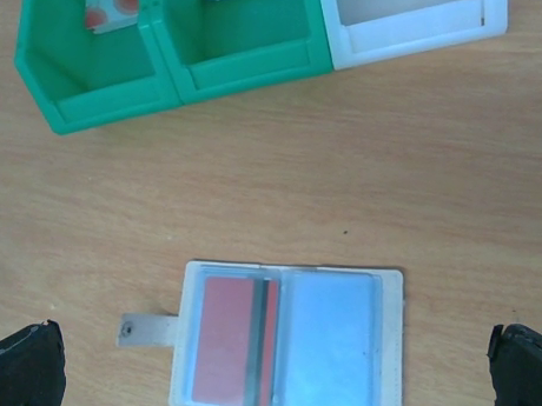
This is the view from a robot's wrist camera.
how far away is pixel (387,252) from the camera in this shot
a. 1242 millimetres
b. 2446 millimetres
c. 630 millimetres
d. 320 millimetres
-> d. 320 millimetres
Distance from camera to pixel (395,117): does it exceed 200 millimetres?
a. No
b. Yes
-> b. Yes
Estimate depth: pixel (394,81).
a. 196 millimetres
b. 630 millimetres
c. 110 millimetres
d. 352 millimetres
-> d. 352 millimetres
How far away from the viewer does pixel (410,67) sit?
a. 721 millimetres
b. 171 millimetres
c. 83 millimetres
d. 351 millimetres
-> d. 351 millimetres
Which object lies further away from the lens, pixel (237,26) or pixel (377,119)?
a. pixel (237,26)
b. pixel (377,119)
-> a. pixel (237,26)
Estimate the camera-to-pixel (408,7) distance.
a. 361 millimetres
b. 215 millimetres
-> a. 361 millimetres
